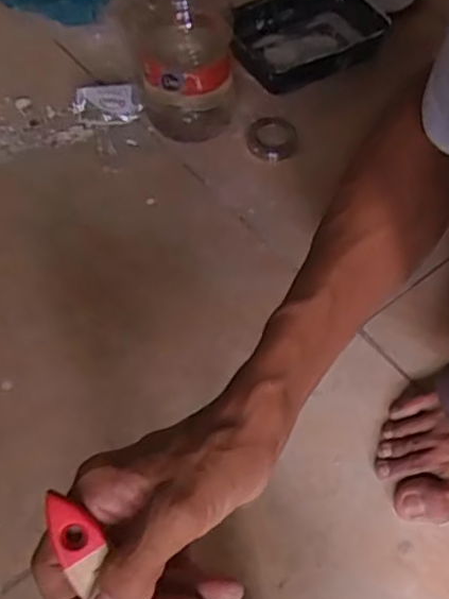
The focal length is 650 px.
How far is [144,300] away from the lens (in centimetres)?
59.9

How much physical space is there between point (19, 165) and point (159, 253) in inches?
7.40

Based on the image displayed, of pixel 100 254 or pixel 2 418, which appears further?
pixel 100 254

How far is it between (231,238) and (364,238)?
0.953 ft

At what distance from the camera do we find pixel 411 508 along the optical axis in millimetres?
461

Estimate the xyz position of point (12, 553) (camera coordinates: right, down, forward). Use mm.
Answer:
(-153, 186, 470)

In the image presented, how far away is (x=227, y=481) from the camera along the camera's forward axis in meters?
0.293

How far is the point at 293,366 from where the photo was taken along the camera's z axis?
333mm

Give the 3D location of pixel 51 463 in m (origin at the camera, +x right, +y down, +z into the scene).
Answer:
(-0.134, 0.130, 0.511)

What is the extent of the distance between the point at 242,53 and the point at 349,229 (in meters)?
0.454

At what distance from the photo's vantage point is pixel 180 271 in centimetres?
61.8

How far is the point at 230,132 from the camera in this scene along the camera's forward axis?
71.7cm

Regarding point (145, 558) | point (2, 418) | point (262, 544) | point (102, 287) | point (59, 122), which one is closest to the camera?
point (145, 558)

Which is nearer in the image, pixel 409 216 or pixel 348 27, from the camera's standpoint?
pixel 409 216

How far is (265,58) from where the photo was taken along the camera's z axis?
2.494ft

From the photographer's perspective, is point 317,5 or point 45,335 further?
point 317,5

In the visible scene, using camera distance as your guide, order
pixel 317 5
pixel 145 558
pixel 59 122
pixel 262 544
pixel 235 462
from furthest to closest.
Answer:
1. pixel 317 5
2. pixel 59 122
3. pixel 262 544
4. pixel 235 462
5. pixel 145 558

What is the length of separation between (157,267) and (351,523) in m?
0.292

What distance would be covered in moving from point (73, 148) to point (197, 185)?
0.138 m

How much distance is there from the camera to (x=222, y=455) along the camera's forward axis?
0.298m

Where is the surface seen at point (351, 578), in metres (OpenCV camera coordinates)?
(0.093, 0.203, 0.449)

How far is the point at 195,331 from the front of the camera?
57.5 cm

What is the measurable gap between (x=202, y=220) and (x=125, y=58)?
275 mm
